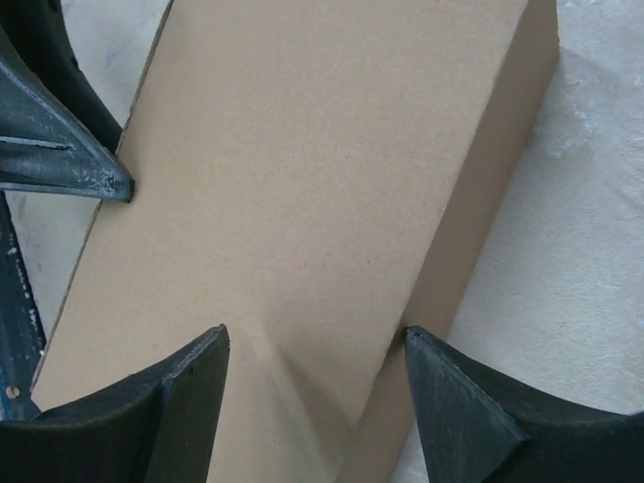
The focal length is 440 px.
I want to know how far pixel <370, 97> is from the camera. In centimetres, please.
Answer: 16.1
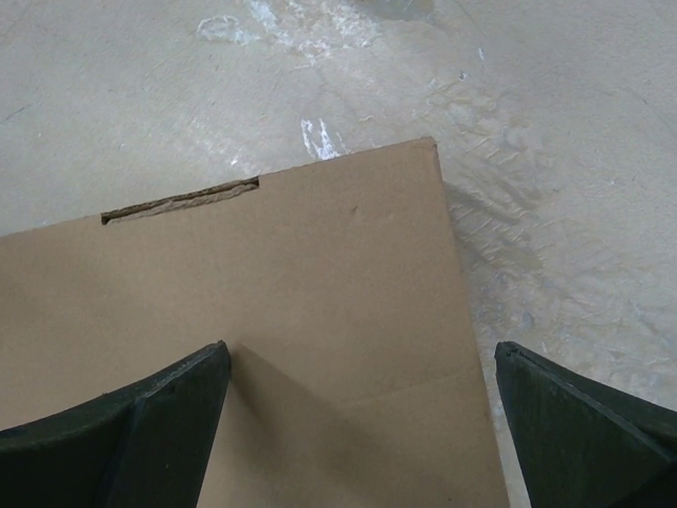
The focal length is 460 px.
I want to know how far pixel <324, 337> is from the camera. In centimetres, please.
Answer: 15.1
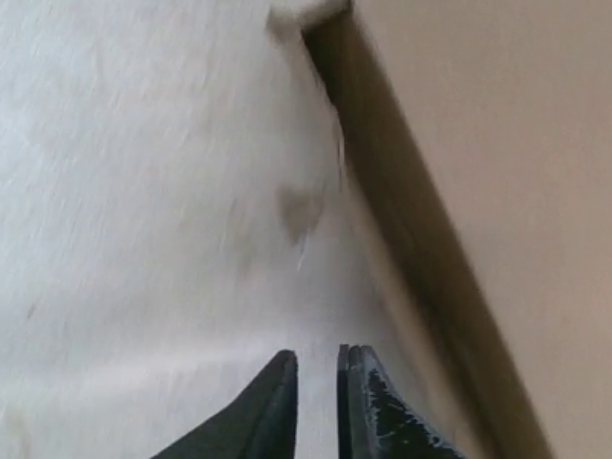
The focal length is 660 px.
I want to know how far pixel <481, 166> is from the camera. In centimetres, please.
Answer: 15.6
